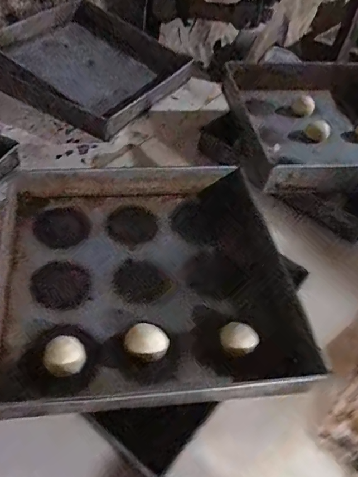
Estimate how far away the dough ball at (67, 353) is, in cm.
52.8
